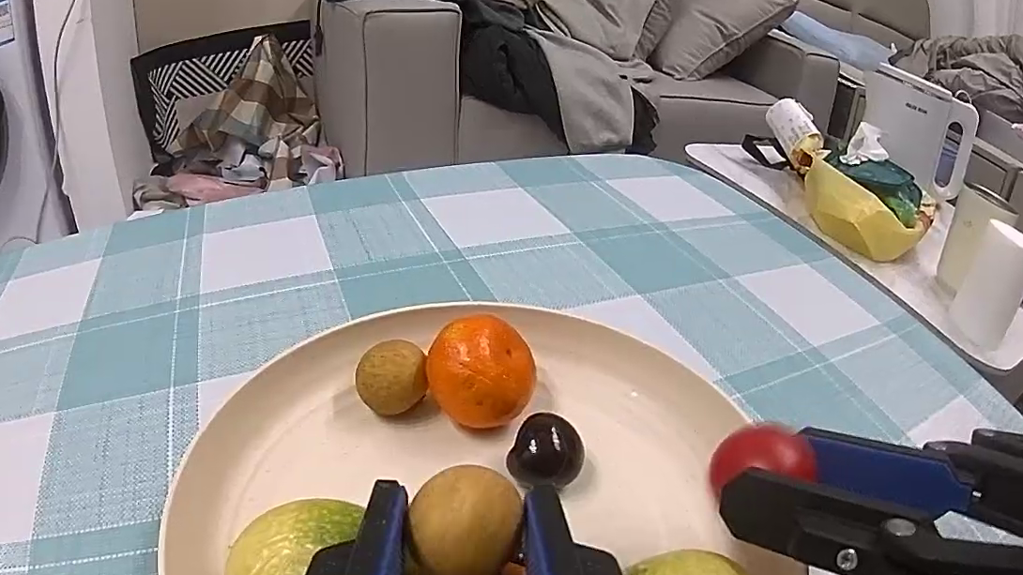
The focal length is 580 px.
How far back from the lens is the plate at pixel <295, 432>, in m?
0.205 m.

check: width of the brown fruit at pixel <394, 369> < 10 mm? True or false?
False.

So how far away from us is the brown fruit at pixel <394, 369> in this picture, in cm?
20.6 cm.

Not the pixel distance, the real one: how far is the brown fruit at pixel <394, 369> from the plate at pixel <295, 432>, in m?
0.044 m.

